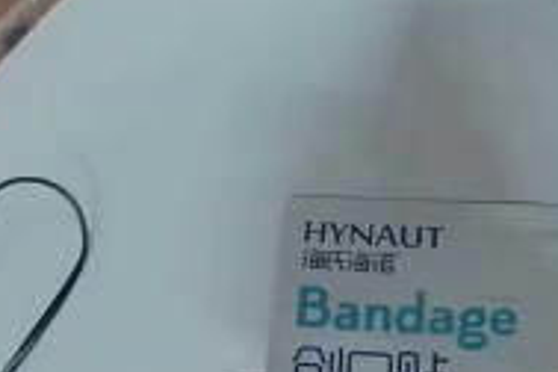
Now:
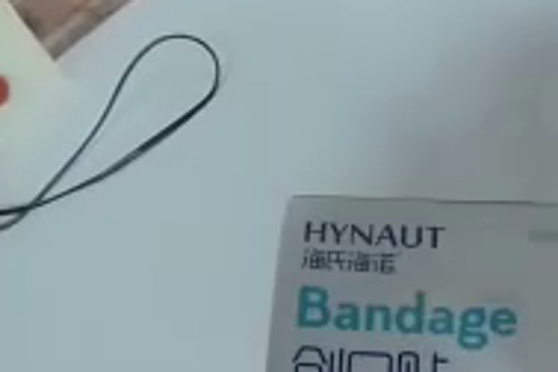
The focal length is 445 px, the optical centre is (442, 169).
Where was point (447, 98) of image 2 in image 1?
hidden
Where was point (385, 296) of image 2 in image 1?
moved
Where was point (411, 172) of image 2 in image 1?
hidden
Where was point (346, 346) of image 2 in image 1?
moved
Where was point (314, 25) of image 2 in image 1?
[201, 118]
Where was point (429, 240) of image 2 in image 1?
moved
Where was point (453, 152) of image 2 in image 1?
hidden
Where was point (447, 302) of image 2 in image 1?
moved
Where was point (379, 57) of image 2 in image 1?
[306, 165]
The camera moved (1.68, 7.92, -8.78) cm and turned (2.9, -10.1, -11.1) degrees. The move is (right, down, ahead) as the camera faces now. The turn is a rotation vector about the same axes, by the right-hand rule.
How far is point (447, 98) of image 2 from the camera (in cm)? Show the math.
Same point in image 1: hidden, so can't triangulate
Estimated depth ≈ 27.5 cm
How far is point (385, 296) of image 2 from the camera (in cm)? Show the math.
Same point in image 1: it moved, so can't triangulate
Estimated depth ≈ 10.2 cm
